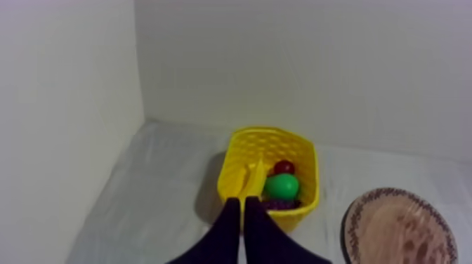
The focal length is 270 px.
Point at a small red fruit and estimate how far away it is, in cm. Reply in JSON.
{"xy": [284, 168], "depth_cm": 63.2}
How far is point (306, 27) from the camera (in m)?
0.596
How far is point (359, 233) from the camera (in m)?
0.529
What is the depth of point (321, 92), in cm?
68.6
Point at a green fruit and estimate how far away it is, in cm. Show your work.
Location: (281, 187)
Opposite edges: (281, 173), (281, 199)
Apparent size = 199 - 173 = 26 px
Actual size ~ 5.6 cm
Distance from the camera = focal length * actual size / apparent size = 270 * 5.6 / 26 = 58.2 cm
